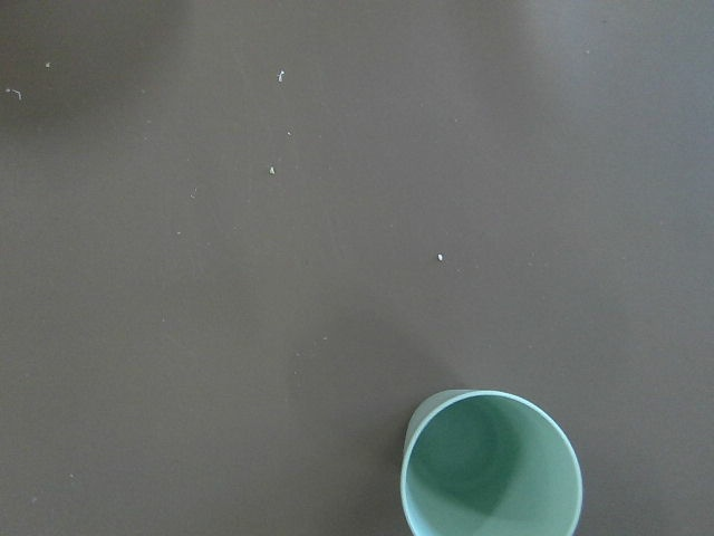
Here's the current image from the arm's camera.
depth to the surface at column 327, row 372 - 0.289 m
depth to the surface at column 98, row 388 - 0.289 m
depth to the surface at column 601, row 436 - 0.285 m
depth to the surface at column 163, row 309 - 0.293 m
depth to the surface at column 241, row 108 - 0.305 m
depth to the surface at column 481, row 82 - 0.306 m
